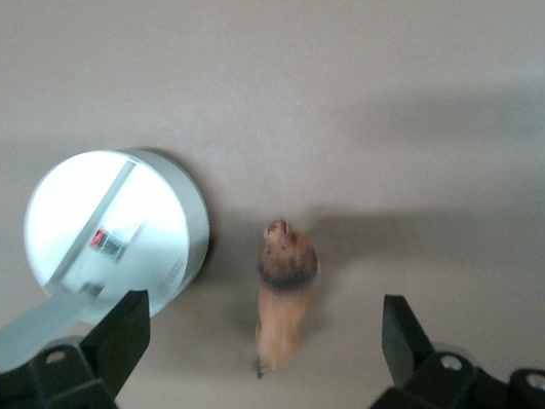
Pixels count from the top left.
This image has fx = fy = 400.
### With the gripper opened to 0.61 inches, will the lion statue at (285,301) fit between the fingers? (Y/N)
N

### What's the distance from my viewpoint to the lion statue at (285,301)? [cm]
21.5 centimetres

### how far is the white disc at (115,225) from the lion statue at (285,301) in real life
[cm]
13.3 centimetres

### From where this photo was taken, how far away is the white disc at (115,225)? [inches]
10.6 inches

